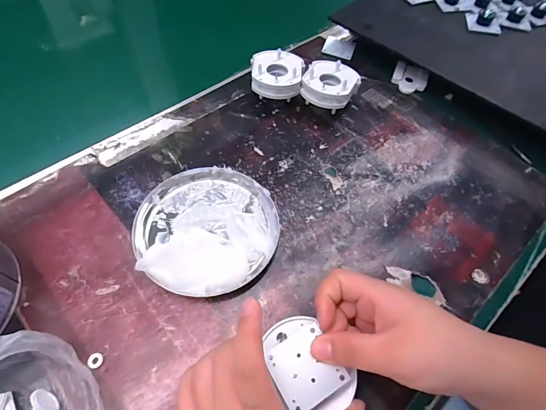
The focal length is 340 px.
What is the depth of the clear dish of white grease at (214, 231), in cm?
31.1
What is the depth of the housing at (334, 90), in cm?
40.9
